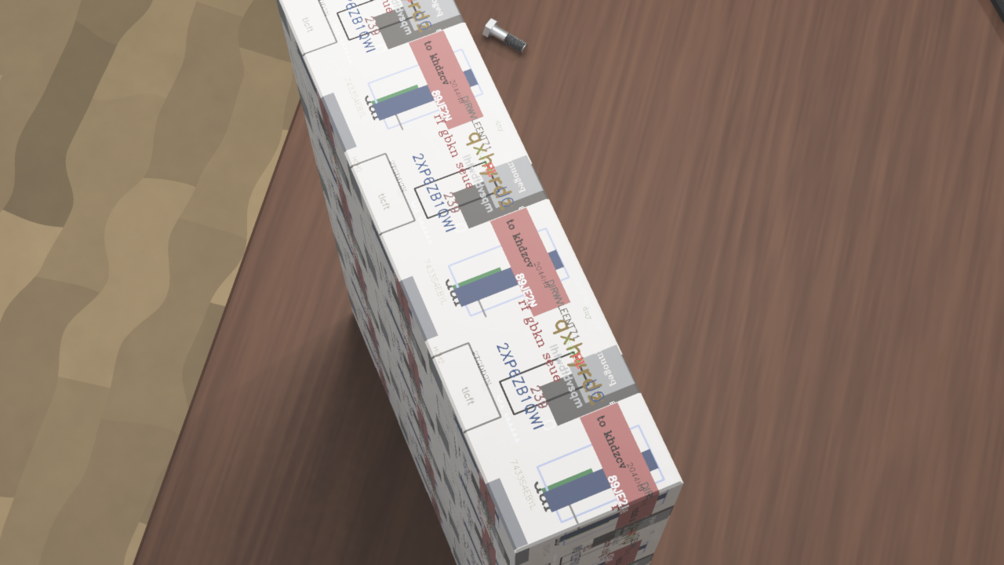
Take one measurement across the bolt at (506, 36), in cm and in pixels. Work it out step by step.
True span ≈ 2.5 cm
Edge pixels: (485, 25), (527, 47)
Span in pixels = √((527 − 485)² + (47 − 25)²) = 47 px
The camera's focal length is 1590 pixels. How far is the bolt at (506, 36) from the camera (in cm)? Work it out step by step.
Distance = focal length × true span ÷ span in pixels = 1590 × 2.5 ÷ 47 = 84.6 cm
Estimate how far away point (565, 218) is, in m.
0.794
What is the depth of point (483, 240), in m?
0.470
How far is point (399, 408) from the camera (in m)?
0.701
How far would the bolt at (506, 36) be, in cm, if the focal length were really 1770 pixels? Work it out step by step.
Distance = focal length × true span ÷ span in pixels = 1770 × 2.5 ÷ 47 = 94.1 cm
